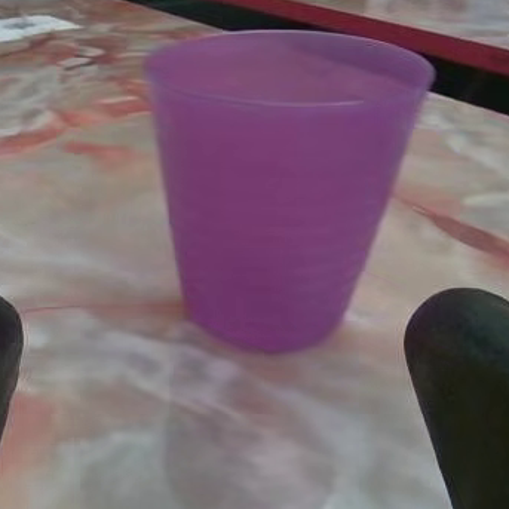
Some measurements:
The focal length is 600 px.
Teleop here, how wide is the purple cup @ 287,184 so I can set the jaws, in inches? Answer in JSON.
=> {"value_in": 2.4}
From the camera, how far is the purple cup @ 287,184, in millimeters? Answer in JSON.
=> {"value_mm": 143}
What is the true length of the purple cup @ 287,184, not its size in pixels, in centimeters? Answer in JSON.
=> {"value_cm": 9.4}
